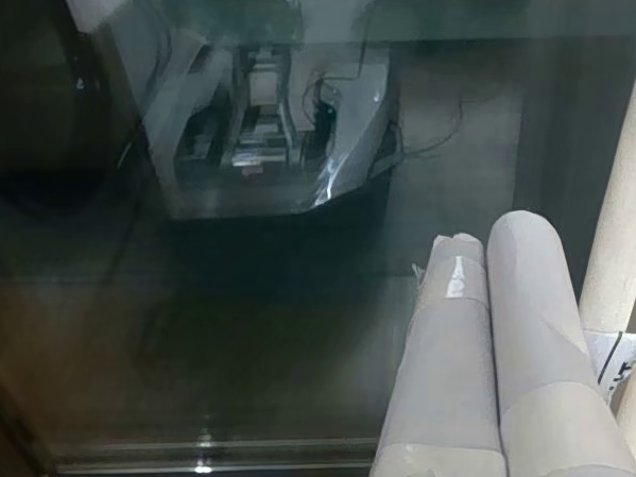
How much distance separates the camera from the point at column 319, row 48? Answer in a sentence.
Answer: Measured from the camera, the point at column 319, row 48 is 598 millimetres away.
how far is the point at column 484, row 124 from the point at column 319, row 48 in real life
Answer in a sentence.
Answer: Between the point at column 319, row 48 and the point at column 484, row 124, the distance is 161 millimetres.
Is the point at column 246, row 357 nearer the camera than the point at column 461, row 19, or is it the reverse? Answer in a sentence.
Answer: Between the point at column 246, row 357 and the point at column 461, row 19, the one more in the foreground is the point at column 461, row 19.
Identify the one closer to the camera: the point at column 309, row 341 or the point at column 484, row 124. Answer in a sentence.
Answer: The nearer to the camera, of the point at column 309, row 341 and the point at column 484, row 124, is the point at column 484, row 124.
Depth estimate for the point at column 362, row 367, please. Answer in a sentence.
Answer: The camera is separated from the point at column 362, row 367 by 860 millimetres.
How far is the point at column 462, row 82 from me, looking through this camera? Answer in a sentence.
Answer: The point at column 462, row 82 appears at a camera distance of 595 millimetres.
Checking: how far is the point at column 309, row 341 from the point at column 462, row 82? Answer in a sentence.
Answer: The actual distance between the point at column 309, row 341 and the point at column 462, row 82 is close to 381 millimetres.
